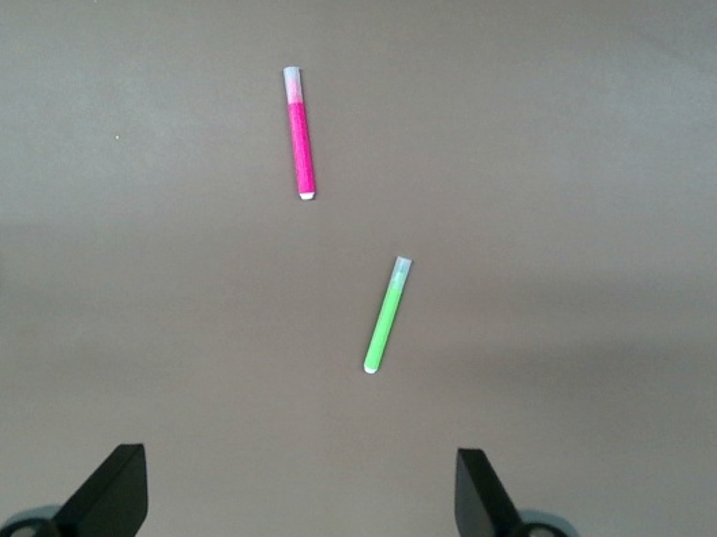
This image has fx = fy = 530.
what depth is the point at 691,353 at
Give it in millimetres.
Roughly 578 millimetres.
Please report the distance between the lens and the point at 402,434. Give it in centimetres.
Roughly 59.8 centimetres.
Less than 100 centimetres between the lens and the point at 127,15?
Yes.
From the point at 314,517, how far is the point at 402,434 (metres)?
Roughly 0.148 metres.
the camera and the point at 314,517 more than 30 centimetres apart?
Yes.
